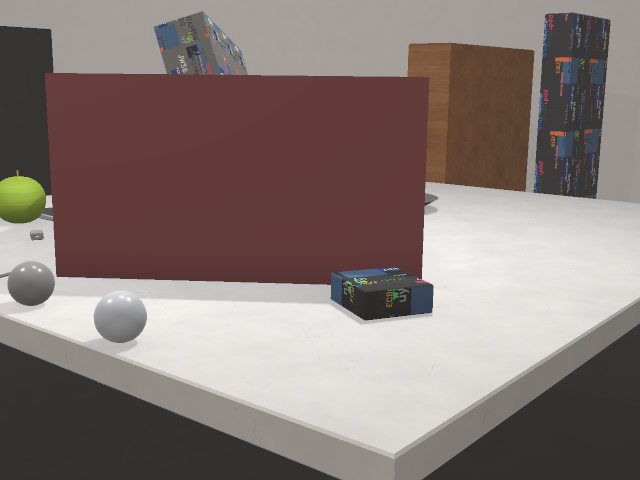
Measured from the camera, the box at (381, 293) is 72 cm away.
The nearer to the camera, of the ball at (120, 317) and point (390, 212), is the ball at (120, 317).
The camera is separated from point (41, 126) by 334 cm.
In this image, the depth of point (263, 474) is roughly 166 cm.
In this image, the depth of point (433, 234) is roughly 113 cm.
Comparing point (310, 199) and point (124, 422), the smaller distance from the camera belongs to point (310, 199).
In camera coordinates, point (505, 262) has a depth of 96 cm.
